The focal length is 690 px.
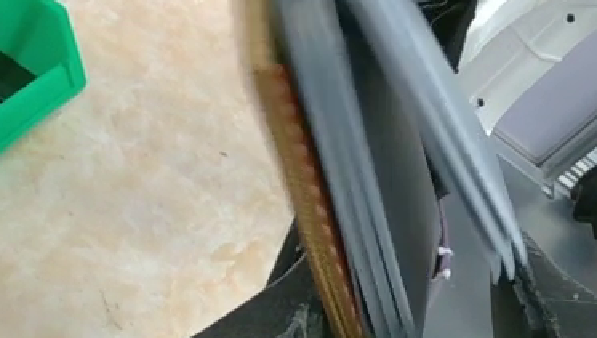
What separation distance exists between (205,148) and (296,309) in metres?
0.567

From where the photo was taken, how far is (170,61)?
69.7 centimetres

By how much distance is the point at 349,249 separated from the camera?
9.3cm

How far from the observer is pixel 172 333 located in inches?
20.72

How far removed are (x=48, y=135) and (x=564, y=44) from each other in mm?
411

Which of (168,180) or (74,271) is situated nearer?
(74,271)

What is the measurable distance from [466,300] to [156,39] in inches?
16.12

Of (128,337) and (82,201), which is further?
(82,201)

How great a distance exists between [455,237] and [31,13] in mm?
473

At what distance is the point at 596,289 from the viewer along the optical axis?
0.857m

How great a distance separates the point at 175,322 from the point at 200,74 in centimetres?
27.3

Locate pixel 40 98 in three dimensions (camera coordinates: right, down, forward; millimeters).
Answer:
(-184, -52, 542)

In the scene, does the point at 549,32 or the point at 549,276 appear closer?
the point at 549,276

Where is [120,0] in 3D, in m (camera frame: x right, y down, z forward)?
(-0.170, -0.166, 0.714)

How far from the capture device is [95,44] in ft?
2.171

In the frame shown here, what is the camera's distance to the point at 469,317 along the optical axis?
0.698m

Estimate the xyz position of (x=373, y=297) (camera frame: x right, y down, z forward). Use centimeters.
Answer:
(1.1, 1.8, 9.8)

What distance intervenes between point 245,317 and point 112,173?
0.509 meters

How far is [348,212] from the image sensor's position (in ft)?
0.295

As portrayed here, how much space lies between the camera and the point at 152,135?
631mm

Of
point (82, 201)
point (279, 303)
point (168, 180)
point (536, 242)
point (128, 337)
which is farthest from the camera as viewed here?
point (536, 242)

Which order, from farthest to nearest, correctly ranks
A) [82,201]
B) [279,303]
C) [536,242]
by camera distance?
[536,242] > [82,201] > [279,303]

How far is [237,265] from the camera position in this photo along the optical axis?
0.593 m
